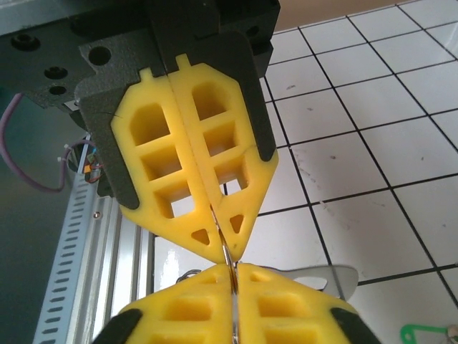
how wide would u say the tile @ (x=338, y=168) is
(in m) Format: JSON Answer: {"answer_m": 0.096}
